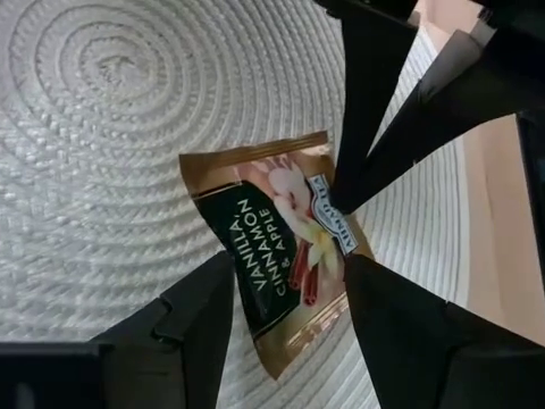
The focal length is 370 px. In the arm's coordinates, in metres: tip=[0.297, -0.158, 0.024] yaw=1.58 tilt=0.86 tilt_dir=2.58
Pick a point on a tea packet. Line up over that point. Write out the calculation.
Tea packet: at (274, 260)
Going straight down, the gripper lands at: (266, 279)
Gap right in the image ≈ 0.003 m
Gap up in the image ≈ 0.007 m
Image right, in the arm's axes = (cos(yaw), sin(yaw)) = (cos(1.58), sin(1.58)) = (-0.009, 1.000)
Image up, in the arm's axes = (-sin(yaw), cos(yaw)) = (-1.000, -0.009)
Move = gap right × image right + gap up × image up = 0.003 × (-0.009, 1.000) + 0.007 × (-1.000, -0.009) = (-0.007, 0.003) m
Goal = tip + move = (0.297, -0.158) + (-0.007, 0.003) = (0.290, -0.155) m
Distance to move = √((-0.007)² + 0.003²) = 0.008 m
Lined up before the move (within 0.02 m)? 0.008 < 0.02, so yes
